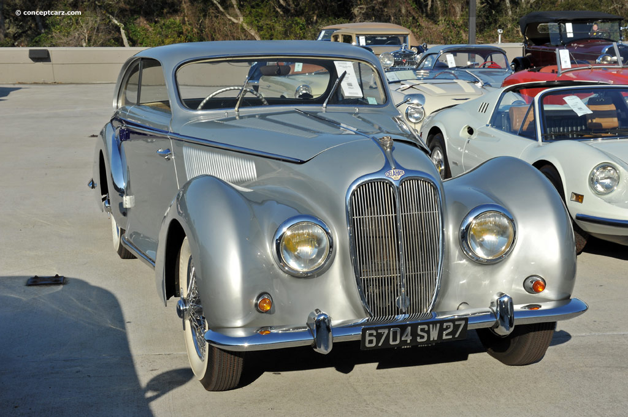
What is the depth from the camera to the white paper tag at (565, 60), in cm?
1139.8
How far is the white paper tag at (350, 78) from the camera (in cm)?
482.8
